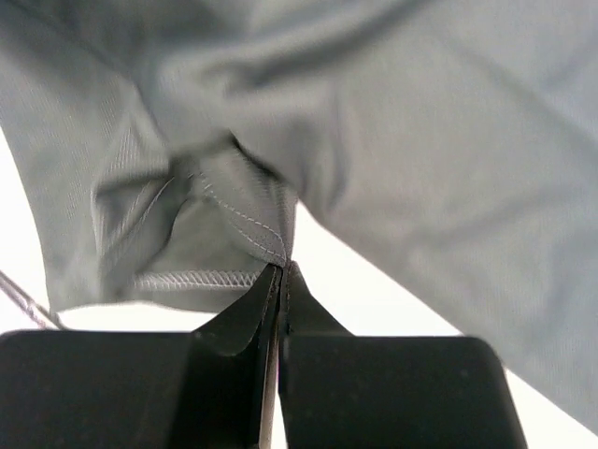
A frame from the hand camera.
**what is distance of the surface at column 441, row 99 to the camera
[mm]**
approximately 151 mm

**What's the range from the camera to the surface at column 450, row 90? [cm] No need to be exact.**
approximately 15 cm

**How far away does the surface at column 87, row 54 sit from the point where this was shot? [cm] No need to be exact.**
approximately 16 cm

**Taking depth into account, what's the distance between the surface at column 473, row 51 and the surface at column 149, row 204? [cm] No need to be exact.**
approximately 15 cm

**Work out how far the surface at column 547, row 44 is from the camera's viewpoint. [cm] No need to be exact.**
approximately 14 cm

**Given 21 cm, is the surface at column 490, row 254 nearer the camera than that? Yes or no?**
yes

